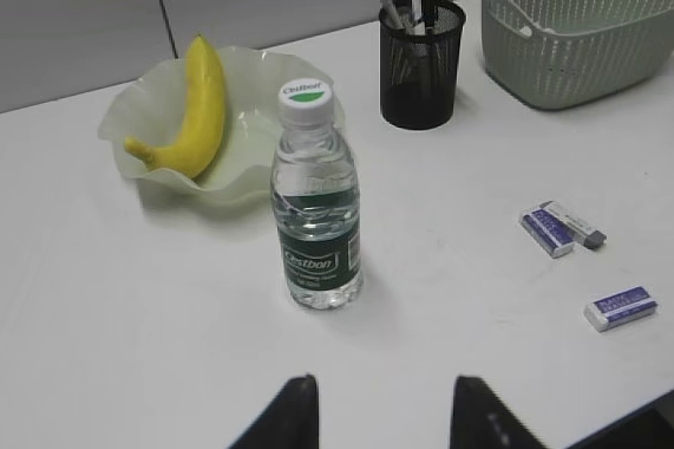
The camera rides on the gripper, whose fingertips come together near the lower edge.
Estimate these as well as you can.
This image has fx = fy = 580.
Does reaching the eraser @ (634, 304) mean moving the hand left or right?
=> right
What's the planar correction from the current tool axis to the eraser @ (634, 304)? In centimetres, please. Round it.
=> right 19 cm and down 11 cm
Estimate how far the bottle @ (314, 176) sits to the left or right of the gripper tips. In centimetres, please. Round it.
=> left 4 cm
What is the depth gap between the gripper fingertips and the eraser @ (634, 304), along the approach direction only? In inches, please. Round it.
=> approximately 11 in
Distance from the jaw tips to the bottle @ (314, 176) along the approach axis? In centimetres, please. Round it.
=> approximately 25 cm
